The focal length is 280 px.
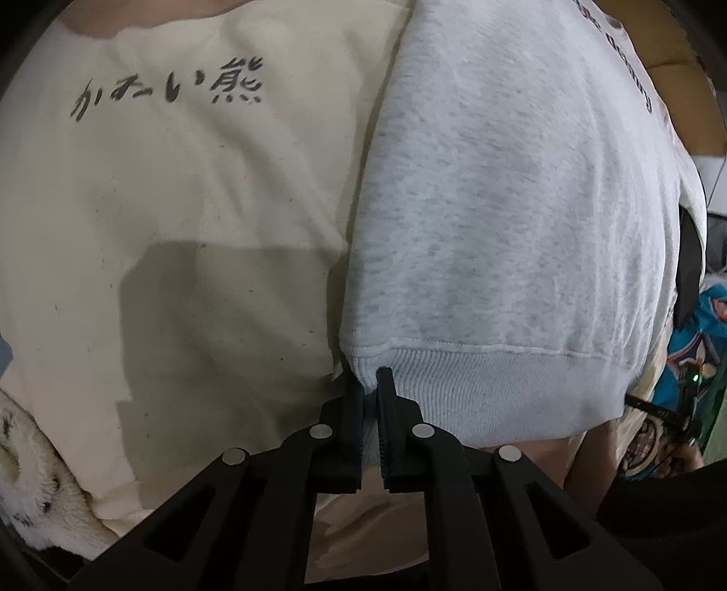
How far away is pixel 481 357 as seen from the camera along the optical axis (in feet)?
0.394

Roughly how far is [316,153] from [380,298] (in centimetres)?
5.6

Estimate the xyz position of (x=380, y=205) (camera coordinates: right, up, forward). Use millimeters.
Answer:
(6, 35, 93)

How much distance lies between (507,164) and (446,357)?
3.64 inches

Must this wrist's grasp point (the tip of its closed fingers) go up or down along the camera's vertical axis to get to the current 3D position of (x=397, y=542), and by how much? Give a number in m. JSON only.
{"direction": "down", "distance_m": 0.108}

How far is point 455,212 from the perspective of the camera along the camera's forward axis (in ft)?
0.339

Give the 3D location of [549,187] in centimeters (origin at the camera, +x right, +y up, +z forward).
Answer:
(9.9, 6.3, 11.5)

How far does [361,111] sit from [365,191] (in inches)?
1.34

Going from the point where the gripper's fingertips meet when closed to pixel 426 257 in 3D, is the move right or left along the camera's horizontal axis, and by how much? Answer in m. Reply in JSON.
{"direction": "right", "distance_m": 0.024}

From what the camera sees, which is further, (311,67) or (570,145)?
(570,145)

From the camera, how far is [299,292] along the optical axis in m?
0.093

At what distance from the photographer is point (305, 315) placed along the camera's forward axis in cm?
9.5

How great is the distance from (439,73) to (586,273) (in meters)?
0.140

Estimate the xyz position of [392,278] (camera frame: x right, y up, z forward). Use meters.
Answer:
(0.011, 0.010, 0.099)

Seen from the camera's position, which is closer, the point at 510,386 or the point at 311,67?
the point at 311,67

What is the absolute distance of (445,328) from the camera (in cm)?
11.3

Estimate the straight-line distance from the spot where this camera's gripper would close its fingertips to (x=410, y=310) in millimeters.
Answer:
45

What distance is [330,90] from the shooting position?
81 mm

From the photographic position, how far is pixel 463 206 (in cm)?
10.4

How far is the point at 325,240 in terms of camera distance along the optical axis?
0.093 m

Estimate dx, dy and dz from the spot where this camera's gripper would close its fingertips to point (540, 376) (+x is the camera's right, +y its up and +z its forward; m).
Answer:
(0.102, -0.006, 0.004)

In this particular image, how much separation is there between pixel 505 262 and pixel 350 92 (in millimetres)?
96

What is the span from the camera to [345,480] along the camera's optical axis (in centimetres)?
6.3

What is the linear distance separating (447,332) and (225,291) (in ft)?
0.285

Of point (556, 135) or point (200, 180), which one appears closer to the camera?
point (200, 180)
